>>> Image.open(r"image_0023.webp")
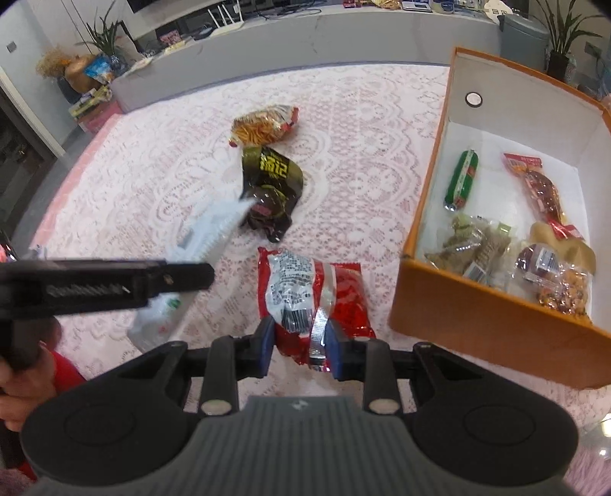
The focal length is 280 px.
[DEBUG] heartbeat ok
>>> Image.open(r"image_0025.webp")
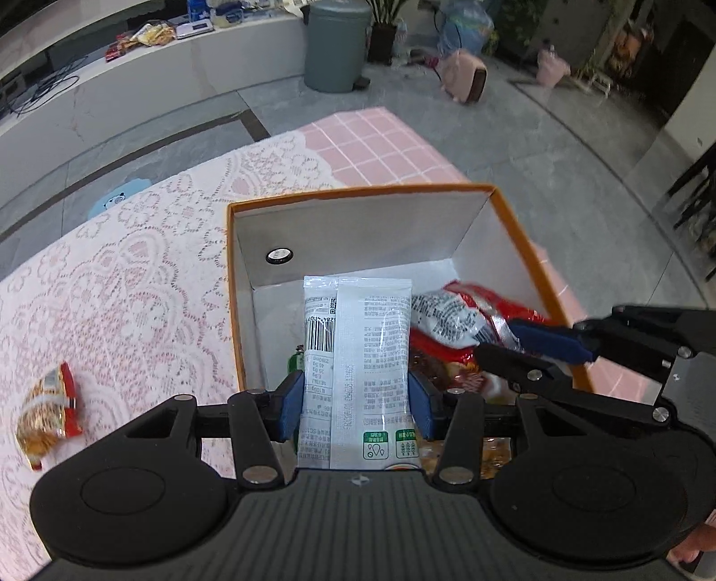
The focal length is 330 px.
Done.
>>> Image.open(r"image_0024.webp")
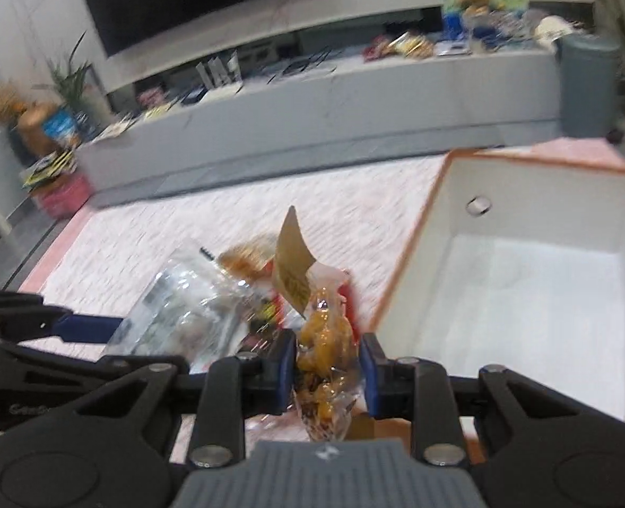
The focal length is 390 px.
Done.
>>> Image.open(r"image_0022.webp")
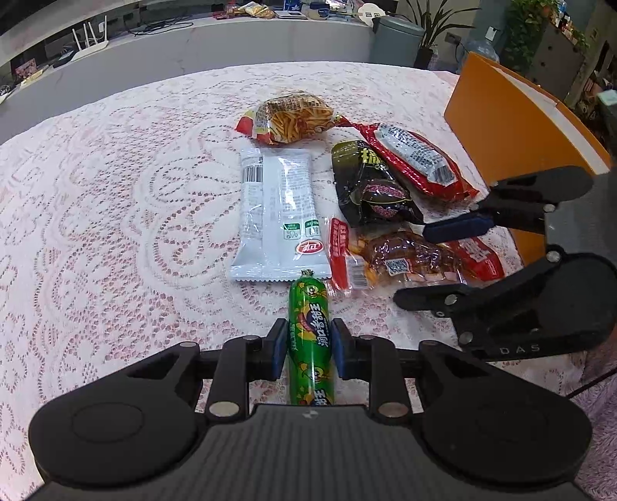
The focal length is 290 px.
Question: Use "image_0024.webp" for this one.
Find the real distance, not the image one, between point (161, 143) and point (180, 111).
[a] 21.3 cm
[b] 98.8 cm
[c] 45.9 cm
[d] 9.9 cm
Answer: a

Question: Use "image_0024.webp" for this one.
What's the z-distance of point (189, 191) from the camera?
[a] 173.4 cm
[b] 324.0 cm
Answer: a

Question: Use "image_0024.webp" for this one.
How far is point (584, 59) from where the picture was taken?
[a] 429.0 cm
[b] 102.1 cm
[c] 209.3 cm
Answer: b

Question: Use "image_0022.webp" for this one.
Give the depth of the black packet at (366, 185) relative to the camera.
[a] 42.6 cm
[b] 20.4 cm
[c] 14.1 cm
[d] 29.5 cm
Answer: b

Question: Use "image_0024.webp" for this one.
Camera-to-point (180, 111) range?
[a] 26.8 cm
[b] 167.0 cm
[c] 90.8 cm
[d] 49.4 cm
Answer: b

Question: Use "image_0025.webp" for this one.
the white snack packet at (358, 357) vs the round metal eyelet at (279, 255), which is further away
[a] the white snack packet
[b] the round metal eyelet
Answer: b

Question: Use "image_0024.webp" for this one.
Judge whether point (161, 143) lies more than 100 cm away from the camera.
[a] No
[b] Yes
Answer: b

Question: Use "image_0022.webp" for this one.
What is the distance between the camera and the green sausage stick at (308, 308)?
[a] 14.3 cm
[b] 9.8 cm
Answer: a

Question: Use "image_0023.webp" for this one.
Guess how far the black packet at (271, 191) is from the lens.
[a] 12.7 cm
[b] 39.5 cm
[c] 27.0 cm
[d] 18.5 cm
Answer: c

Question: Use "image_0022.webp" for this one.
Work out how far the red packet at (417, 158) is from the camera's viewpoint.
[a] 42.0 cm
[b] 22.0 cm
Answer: b

